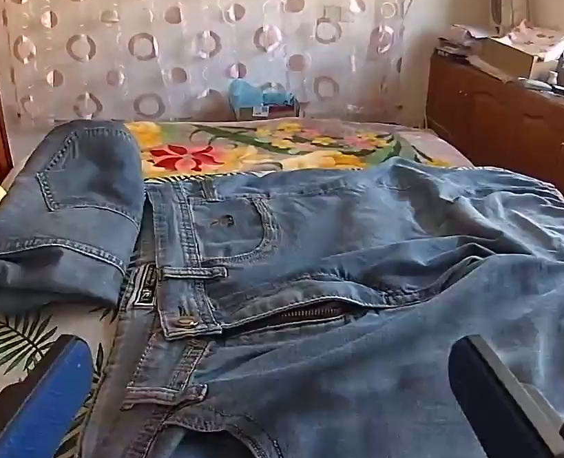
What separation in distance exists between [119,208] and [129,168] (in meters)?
0.07

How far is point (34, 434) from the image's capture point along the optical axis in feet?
0.24

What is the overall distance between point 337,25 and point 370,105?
1.526 ft

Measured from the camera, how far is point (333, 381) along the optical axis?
227 millimetres

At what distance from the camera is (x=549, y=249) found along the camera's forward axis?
0.38 metres

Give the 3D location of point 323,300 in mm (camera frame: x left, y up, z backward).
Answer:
(-28, -48, -281)

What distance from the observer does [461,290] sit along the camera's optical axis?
27.8 centimetres

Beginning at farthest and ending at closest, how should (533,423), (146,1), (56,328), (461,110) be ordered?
(461,110)
(146,1)
(56,328)
(533,423)

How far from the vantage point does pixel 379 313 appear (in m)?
0.28

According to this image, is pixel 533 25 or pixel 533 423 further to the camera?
pixel 533 25

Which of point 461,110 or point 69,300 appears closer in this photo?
point 69,300

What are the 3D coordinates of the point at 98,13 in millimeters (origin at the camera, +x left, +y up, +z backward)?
(848, 1006, -1673)

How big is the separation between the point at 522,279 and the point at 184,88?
192.1 centimetres

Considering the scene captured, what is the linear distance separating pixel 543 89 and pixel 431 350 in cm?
170.2

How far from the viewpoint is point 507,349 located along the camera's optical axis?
24.3 centimetres

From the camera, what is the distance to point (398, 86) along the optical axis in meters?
2.13

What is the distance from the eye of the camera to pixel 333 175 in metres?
0.49

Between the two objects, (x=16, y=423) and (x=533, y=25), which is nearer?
(x=16, y=423)

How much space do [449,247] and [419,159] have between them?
0.97 m

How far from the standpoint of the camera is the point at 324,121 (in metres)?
1.51

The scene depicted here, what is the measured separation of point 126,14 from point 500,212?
73.64 inches

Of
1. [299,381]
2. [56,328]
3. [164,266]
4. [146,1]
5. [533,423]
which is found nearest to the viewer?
[533,423]

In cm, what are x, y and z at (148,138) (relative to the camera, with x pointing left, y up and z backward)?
(42.3, 28.6, -128.6)
